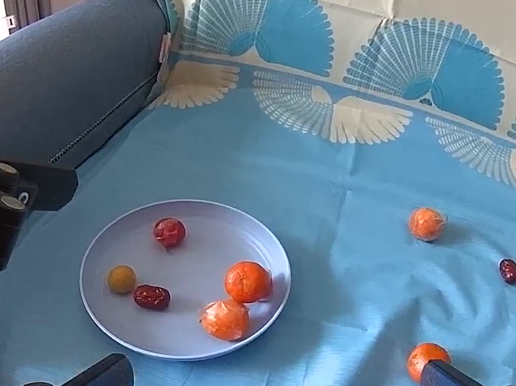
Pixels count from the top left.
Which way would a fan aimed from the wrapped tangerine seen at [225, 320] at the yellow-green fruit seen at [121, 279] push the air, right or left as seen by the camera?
left
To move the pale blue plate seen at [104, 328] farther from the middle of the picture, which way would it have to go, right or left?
left
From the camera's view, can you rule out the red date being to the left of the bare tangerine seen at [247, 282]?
no
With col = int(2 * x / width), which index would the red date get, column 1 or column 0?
column 0
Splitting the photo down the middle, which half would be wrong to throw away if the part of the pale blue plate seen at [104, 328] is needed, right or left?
left
